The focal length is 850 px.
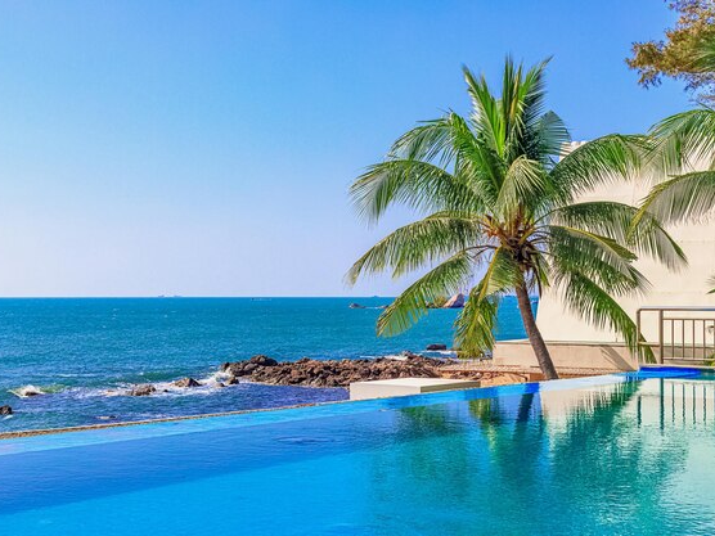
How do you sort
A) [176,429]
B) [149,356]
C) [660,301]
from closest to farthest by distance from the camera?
[176,429]
[660,301]
[149,356]

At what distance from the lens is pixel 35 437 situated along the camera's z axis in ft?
23.5

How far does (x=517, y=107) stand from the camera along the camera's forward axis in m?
14.0

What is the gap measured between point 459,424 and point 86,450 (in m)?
3.47

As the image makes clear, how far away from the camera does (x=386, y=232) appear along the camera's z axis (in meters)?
13.7

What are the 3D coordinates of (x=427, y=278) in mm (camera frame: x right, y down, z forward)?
(1111, 163, 13448)

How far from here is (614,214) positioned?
1361 cm

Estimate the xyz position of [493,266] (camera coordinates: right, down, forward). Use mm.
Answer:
(2049, -20, 12830)

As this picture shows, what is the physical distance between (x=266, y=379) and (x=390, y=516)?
36642 millimetres

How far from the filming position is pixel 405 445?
7.06m

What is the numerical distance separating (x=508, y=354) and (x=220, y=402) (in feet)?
60.0

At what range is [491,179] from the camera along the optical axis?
1342 centimetres

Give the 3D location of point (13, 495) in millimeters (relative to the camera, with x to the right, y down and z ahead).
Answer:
(-2149, 1422, 5261)

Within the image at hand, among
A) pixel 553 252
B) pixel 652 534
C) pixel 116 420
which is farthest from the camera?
pixel 116 420

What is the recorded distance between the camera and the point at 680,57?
59.6 feet

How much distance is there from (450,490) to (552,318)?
16248 mm

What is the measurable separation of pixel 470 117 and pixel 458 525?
10895 millimetres

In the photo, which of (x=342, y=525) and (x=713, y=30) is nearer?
(x=342, y=525)

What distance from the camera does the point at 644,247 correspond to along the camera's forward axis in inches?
549

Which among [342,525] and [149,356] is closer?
[342,525]

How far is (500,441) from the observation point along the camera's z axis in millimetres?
7254

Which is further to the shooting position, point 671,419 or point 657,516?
point 671,419

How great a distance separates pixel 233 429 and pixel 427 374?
2219cm
